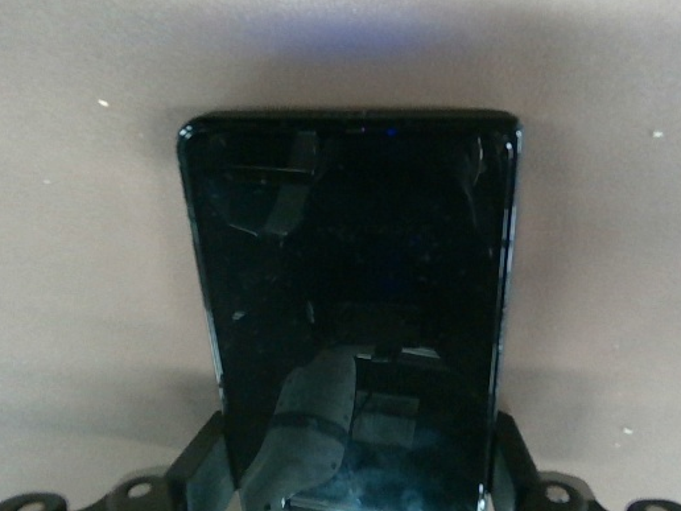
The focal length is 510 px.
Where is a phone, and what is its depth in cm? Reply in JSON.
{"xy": [353, 231], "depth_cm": 10.9}
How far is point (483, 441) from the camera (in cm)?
12.7
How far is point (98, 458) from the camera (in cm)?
16.0
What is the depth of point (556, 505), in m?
0.105
